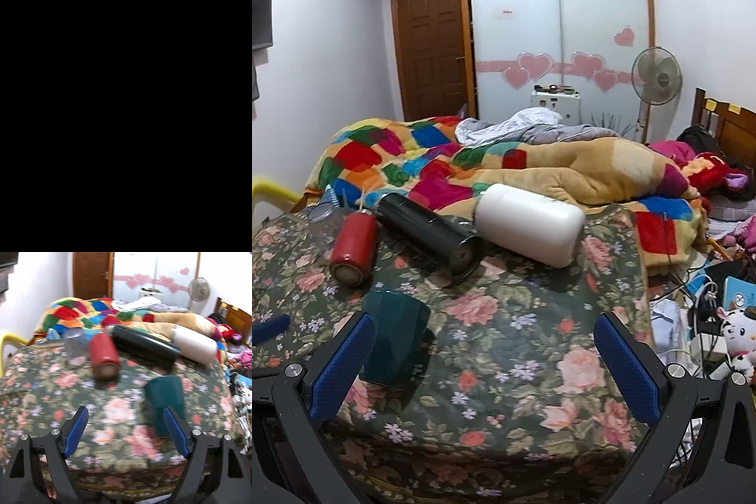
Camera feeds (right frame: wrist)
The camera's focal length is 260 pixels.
Hey, how wide's the white flask at x=528, y=225?
A) 7.9 cm
B) 11.4 cm
C) 16.3 cm
D) 5.6 cm
A
Need depth of the white flask at x=528, y=225 from the camera.
A) 229.0 cm
B) 117.4 cm
C) 30.9 cm
D) 60.2 cm
C
what length is the white flask at x=528, y=225
A) 13.9 cm
B) 22.6 cm
A
